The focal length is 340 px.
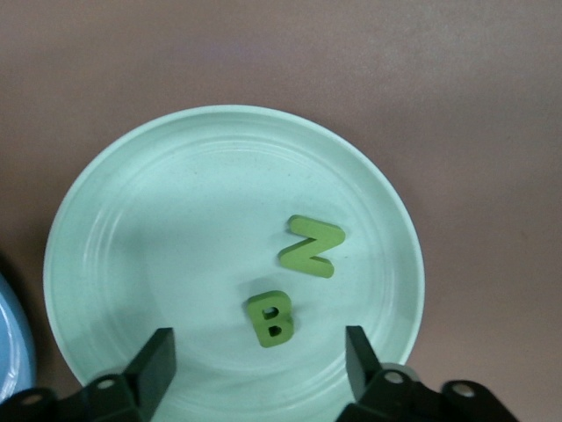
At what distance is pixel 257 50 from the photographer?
17.9 cm

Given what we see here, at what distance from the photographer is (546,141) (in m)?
0.191

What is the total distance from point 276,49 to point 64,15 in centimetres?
11.1

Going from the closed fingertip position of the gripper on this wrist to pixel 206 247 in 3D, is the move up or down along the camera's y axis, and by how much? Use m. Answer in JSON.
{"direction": "up", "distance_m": 0.040}

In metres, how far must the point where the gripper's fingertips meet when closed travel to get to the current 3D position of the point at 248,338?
0.047

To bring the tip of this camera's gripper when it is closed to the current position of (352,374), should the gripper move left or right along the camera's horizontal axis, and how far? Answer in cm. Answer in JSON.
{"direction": "right", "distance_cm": 3.9}

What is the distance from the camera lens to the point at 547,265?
205 mm

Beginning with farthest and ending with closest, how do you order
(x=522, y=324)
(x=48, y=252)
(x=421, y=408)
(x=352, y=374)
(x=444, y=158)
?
(x=522, y=324) > (x=444, y=158) > (x=48, y=252) > (x=352, y=374) > (x=421, y=408)

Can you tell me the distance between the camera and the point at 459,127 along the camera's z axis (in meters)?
0.189

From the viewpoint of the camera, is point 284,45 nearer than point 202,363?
Yes

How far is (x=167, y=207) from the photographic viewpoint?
0.619 feet

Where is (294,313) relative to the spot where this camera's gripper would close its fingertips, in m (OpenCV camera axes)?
(0.018, 0.001, 0.039)

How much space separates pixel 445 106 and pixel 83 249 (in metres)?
0.212

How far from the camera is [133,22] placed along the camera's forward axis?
0.577ft

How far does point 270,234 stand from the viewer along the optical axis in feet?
0.634

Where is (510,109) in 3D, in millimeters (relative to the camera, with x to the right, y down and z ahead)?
(127, -57, 187)

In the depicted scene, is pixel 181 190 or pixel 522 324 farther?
pixel 522 324

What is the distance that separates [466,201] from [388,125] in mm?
65

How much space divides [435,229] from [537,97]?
9.1cm

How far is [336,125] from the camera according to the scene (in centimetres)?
18.8

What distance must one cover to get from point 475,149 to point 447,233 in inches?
1.98

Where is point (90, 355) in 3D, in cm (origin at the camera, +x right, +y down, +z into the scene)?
(-10.9, 8.1, 19.0)

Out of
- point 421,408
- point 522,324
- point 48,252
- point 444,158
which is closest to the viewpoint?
point 421,408

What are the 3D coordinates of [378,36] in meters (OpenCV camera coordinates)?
(0.050, -0.093, 0.179)

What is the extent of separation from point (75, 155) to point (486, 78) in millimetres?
231

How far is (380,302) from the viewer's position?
196 mm

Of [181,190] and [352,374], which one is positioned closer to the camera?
[352,374]
